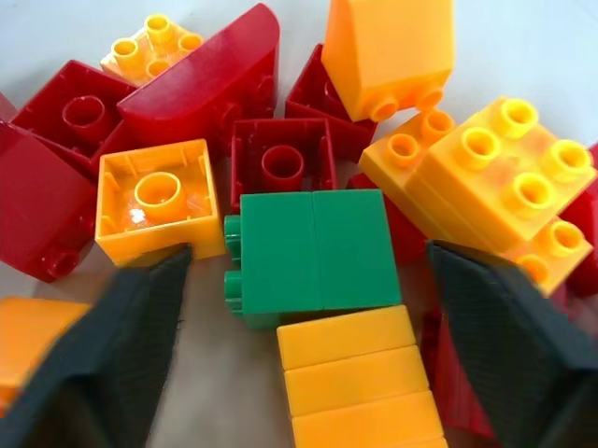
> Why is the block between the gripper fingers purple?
It isn't purple; the block between the fingers is green.
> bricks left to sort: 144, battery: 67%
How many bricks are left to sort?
144 bricks
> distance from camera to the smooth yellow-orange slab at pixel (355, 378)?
around 0.082 m
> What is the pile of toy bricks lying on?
A pale, whitish-grey surface
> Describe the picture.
Two dark, blurry gripper fingers reach toward a green toy block surrounded by red and yellow-orange toy bricks on a pale surface.
